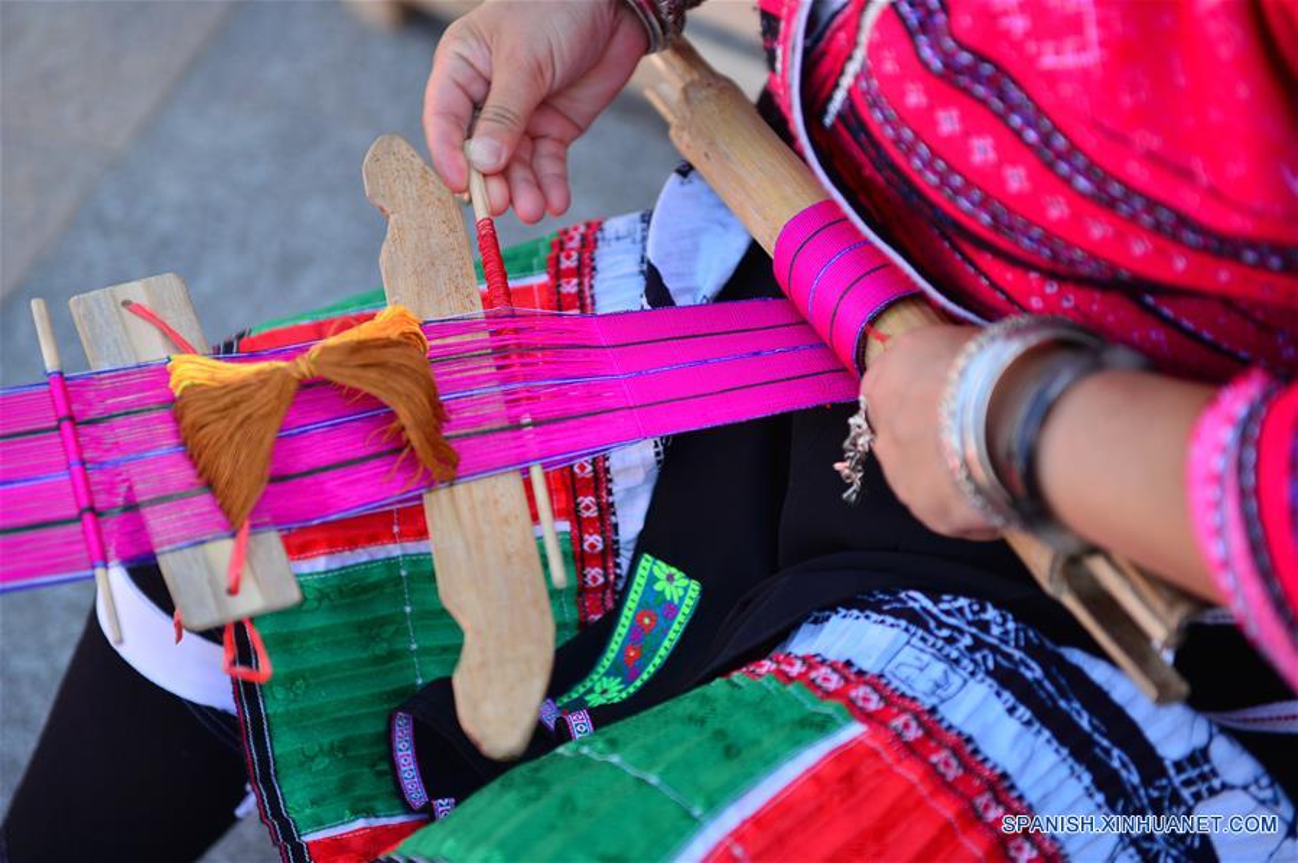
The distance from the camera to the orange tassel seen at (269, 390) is 35 inches.
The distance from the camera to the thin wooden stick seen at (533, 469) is 36 inches.
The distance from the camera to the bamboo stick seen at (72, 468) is 35 inches.
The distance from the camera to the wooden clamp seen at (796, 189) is 40 inches.
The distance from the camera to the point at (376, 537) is 40 inches.
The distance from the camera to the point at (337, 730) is 40 inches.
